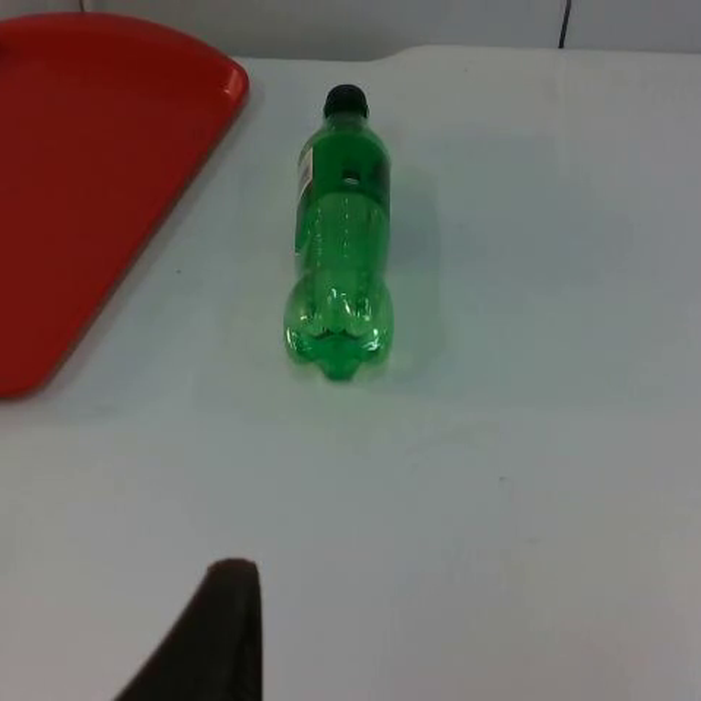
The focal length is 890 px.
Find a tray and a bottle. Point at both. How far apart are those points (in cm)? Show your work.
Tray: pixel (6, 186), depth ~ 63.3 cm
Bottle: pixel (338, 313), depth ~ 47.4 cm
Offset in the image plane ~ 24.9 cm
Depth offset = 63.3 - 47.4 = 15.9 cm
Total distance = sqrt(offset in the image plane**2 + depth offset**2) = sqrt(24.9**2 + 15.9**2) = 29.5 cm
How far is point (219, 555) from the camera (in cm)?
43.6
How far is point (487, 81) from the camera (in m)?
0.695
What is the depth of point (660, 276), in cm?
54.7
